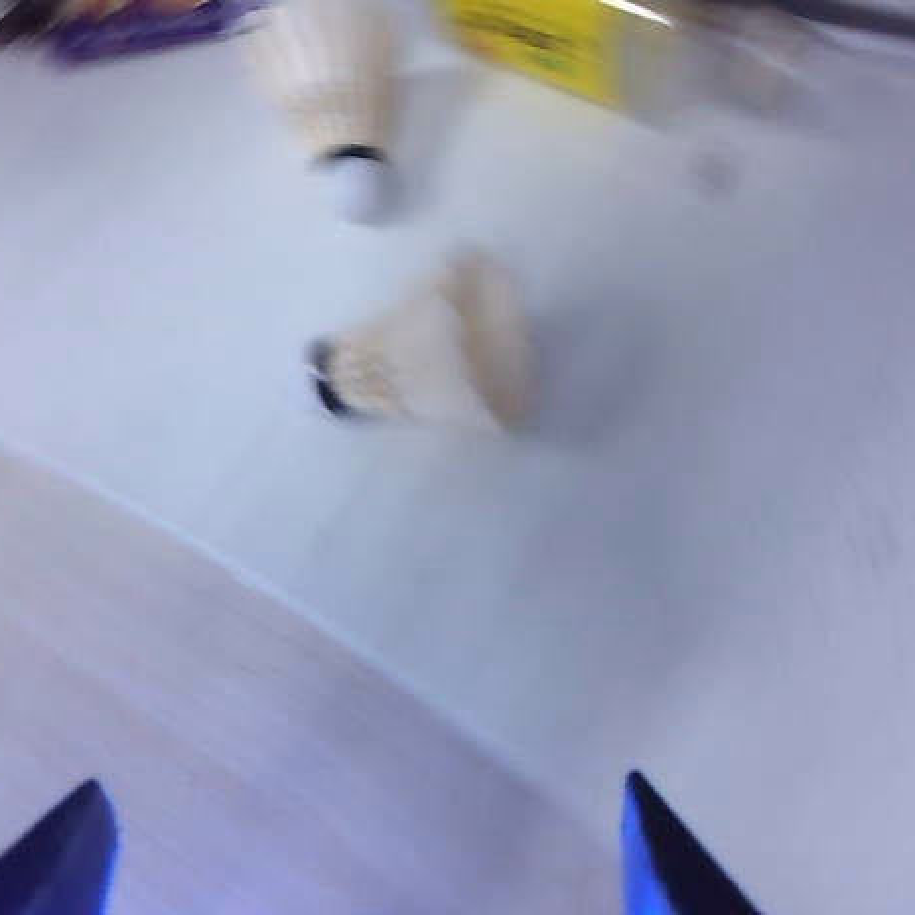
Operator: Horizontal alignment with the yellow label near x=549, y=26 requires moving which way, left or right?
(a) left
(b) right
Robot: b
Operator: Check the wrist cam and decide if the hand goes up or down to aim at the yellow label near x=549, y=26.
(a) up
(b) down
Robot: a
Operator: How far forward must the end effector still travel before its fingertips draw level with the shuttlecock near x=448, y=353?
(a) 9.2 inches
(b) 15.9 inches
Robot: a
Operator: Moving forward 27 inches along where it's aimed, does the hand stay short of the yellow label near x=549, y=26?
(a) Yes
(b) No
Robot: b
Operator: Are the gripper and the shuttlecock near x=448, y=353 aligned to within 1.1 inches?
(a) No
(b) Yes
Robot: a
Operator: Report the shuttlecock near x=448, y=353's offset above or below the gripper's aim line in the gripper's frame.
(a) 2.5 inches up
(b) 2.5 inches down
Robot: b
